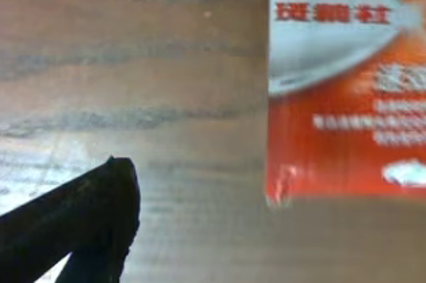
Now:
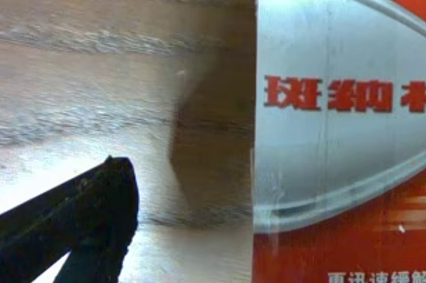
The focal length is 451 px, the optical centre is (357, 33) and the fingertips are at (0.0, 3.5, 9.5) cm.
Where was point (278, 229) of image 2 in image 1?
[282, 92]
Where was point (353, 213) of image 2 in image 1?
[328, 82]
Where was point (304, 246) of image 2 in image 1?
[300, 101]
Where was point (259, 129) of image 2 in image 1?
[272, 35]
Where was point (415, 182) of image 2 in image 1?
[364, 64]
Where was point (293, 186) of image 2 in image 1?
[293, 67]
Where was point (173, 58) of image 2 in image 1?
[203, 5]
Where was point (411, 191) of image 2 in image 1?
[361, 69]
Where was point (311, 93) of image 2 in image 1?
[303, 11]
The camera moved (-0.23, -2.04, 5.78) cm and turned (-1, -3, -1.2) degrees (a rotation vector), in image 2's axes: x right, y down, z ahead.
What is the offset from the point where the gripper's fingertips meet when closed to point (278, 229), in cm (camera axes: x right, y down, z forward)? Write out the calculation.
Match in image 1: (282, 92)
Lens distortion: small
Corrected for the turn = (282, 92) rotated by (1, 3, 1.2) degrees = (305, 82)
Parallax in y = 82 - 229 = -147 px
Pixels from centre = 82 - 33 = 49 px
Depth = (focal length · move down - pixels from centre · move ahead) / parallax = (451 · (-2.04) - 49 · 5.78) / (-147) = (-920.04 - 283.22) / (-147) = -1203.26 / (-147) = 8.2 cm
Right of the camera = (x - centre x) · depth / focal length = (278 - 357) · 8.2 / 451 = -1.4 cm
Down from the camera = (y - centre y) · depth / focal length = (229 - 33) · 8.2 / 451 = 3.6 cm
From the fingertips = (right, down, depth) - fingertips = (-1.4, 3.6, 8.2) - (0.0, 3.5, 9.5) = (-1.4, 0.1, -1.3) cm
If I closed now, would that point be between the fingertips? yes
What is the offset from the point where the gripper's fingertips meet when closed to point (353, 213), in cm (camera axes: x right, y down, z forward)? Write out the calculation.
Match in image 1: (328, 82)
Lens distortion: small
Corrected for the turn = (328, 82) rotated by (1, 3, 1.2) degrees = (351, 74)
Parallax in y = 74 - 213 = -139 px
Pixels from centre = 74 - 33 = 41 px
Depth = (focal length · move down - pixels from centre · move ahead) / parallax = (451 · (-2.04) - 41 · 5.78) / (-139) = (-920.04 - 236.98) / (-139) = -1157.02 / (-139) = 8.3 cm
Right of the camera = (x - centre x) · depth / focal length = (353 - 357) · 8.3 / 451 = -0.1 cm
Down from the camera = (y - centre y) · depth / focal length = (213 - 33) · 8.3 / 451 = 3.3 cm
From the fingertips = (right, down, depth) - fingertips = (-0.1, 3.3, 8.3) - (0.0, 3.5, 9.5) = (-0.1, -0.2, -1.2) cm
If I closed now, would that point be between the fingertips? yes
